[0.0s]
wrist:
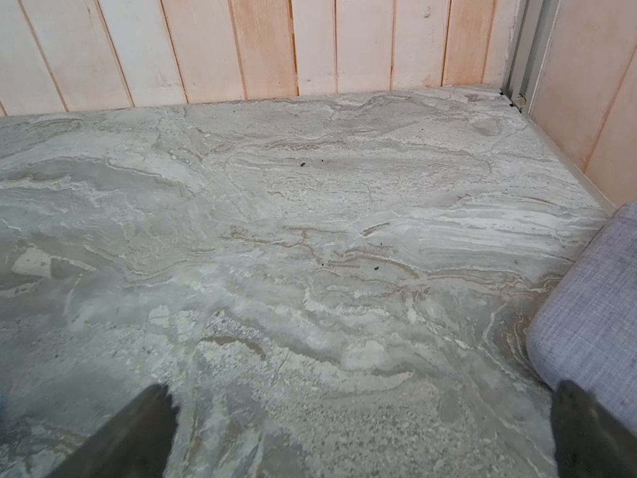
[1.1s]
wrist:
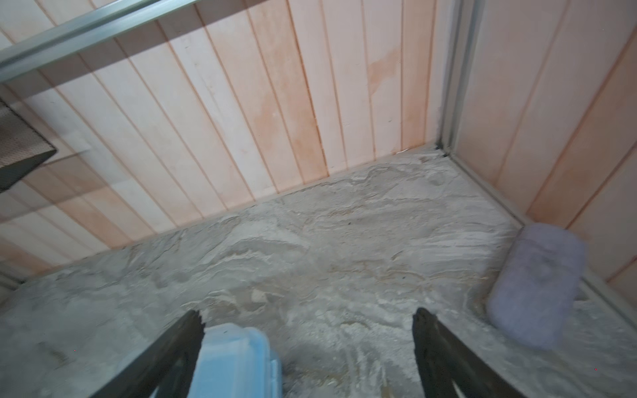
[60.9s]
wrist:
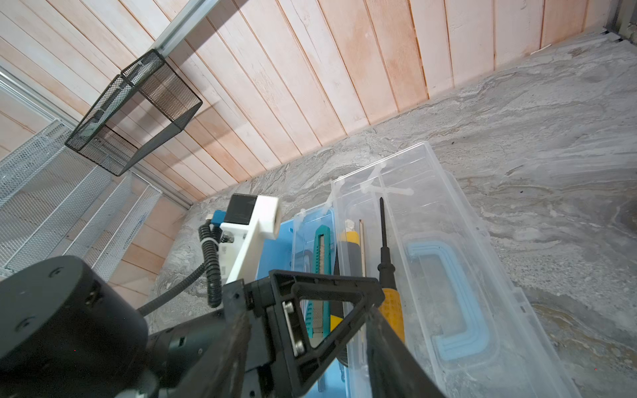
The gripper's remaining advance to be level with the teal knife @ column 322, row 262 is 0.171 m.
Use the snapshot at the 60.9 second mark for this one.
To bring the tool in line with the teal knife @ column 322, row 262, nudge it right.
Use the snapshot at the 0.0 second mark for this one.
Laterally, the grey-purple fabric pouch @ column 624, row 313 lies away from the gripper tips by 0.134 m right.
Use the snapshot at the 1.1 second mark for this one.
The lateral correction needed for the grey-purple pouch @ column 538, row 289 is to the right.
